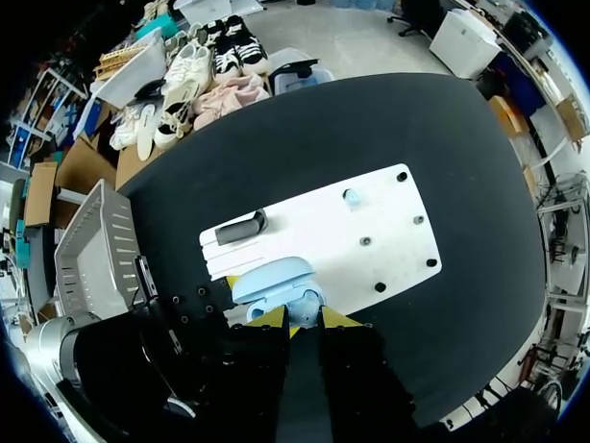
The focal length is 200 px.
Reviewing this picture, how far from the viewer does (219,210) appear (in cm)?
26.3

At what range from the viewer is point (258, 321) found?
0.290 ft

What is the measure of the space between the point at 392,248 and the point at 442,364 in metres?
0.239

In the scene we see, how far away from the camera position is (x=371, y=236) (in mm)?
234

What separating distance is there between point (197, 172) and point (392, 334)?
0.366 meters

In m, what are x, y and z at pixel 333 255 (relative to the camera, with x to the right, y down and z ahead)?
(0.046, 0.040, 0.235)

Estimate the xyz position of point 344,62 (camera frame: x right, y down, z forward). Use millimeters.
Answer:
(356, -1217, 1162)

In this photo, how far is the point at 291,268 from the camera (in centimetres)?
10.2

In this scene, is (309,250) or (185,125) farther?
(185,125)

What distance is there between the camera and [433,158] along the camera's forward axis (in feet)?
0.814

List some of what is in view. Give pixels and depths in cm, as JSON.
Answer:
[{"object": "small light blue earbud", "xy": [306, 303], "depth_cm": 10.9}]

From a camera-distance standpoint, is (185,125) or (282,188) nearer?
(282,188)

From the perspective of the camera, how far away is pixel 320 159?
26.0cm

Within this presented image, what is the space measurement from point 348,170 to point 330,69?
54.51 inches

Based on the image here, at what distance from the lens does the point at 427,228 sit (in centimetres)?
22.9

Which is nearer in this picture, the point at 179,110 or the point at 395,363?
the point at 395,363

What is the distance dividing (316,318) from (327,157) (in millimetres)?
211

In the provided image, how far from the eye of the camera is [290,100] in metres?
0.279
